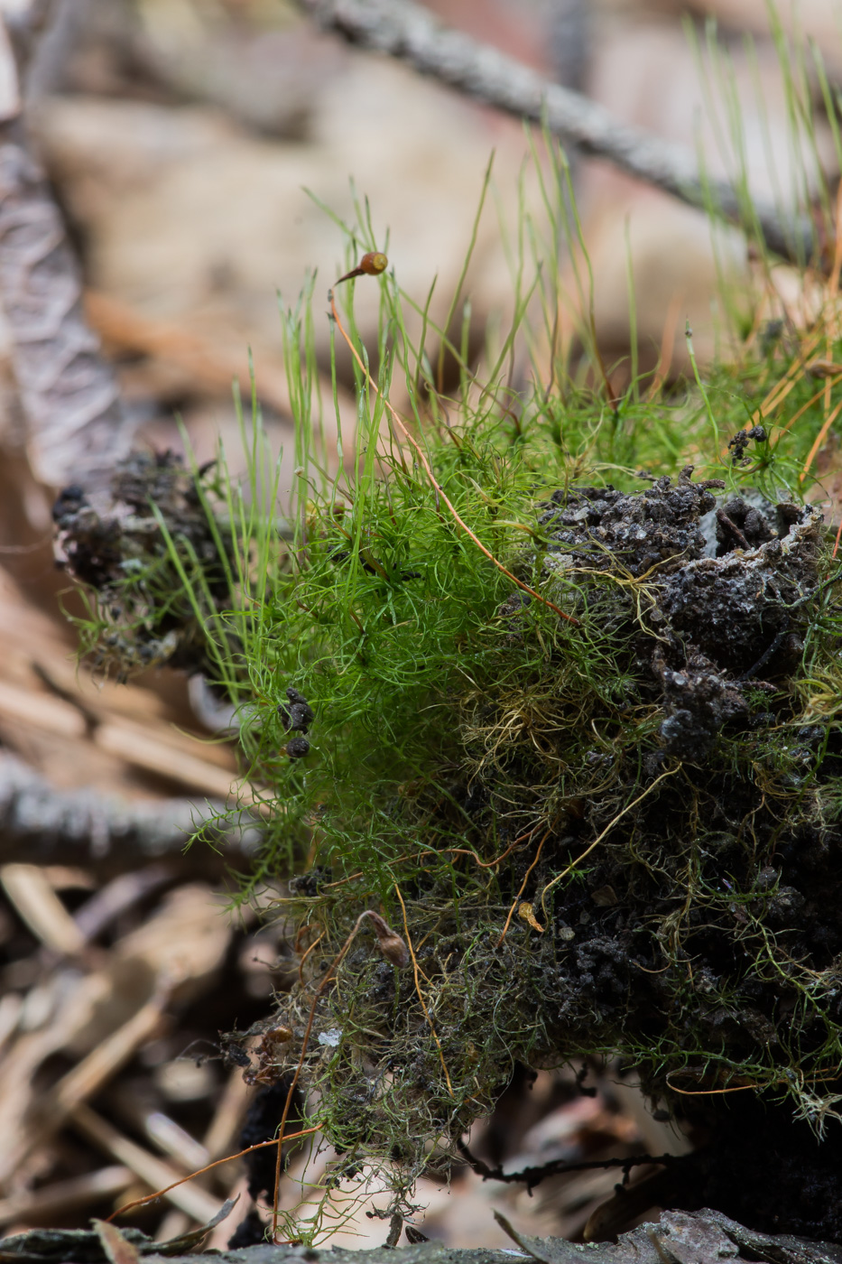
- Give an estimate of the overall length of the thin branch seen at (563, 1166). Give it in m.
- 0.014 m end to end.
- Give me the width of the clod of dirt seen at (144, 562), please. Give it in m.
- It's about 0.012 m across.
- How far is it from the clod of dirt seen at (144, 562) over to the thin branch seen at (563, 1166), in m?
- Approximately 0.051 m.
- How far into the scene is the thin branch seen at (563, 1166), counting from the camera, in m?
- I'd say 0.081 m.
